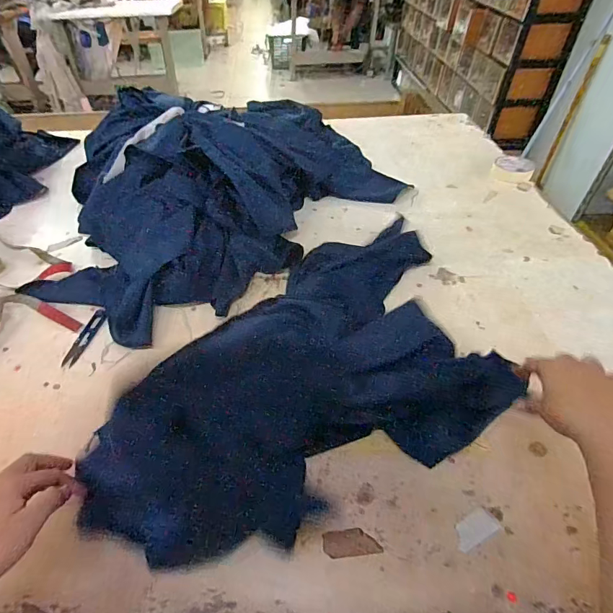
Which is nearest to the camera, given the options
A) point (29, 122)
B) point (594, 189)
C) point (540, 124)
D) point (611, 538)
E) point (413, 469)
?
point (611, 538)

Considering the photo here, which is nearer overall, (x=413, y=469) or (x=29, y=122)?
(x=413, y=469)

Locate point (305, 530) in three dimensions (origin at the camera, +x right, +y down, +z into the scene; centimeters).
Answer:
(-0.4, 22.7, 41.0)

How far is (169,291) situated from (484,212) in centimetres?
63.6

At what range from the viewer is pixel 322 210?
0.835 meters

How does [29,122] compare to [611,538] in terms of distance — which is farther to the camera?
[29,122]

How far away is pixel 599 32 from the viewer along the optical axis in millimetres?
1723

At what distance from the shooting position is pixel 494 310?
2.090 ft

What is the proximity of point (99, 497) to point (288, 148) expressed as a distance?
72.6 centimetres

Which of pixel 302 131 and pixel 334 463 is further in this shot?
pixel 302 131

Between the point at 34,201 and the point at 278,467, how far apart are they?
2.767ft

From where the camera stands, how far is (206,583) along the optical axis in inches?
14.67

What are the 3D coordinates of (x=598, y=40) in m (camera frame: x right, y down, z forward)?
(1.168, -1.079, 1.736)

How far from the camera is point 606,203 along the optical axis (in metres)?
1.695

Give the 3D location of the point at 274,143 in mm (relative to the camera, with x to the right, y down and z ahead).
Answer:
(-72, -345, 840)

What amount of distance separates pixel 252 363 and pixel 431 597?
29.1 centimetres

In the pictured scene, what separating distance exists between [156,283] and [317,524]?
41.7 cm

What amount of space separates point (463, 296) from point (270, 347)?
336 mm

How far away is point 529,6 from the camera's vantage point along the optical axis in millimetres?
1815

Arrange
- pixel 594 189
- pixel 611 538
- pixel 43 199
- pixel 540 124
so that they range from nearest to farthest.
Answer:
1. pixel 611 538
2. pixel 43 199
3. pixel 594 189
4. pixel 540 124

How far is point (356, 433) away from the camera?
0.482m

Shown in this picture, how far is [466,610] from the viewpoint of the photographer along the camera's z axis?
14.67 inches

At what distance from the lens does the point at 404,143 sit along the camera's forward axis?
1072 millimetres
